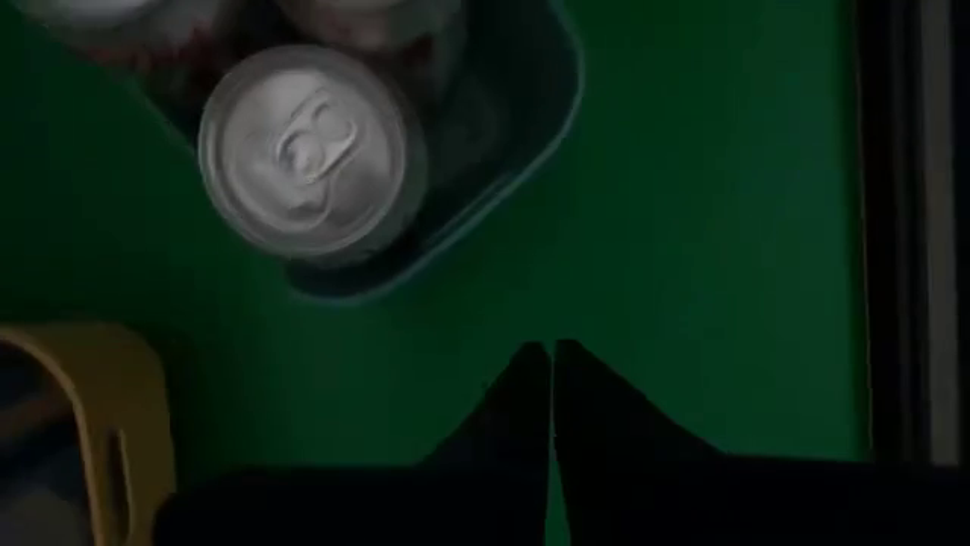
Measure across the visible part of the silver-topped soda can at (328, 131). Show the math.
Physical size ≈ 6.2 cm
Edge pixels: (255, 245), (369, 68)
Size in the image = √((369 − 255)² + (245 − 68)²) = 211 px
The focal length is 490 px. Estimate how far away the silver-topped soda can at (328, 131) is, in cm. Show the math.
Distance = focal length × physical size / size in the image = 490 × 6.2 / 211 = 14.4 cm
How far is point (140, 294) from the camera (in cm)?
25.8
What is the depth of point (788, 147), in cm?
28.3
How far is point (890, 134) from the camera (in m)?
0.273
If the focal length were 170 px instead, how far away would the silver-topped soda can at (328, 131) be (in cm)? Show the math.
Distance = focal length × physical size / size in the image = 170 × 6.2 / 211 = 5.0 cm
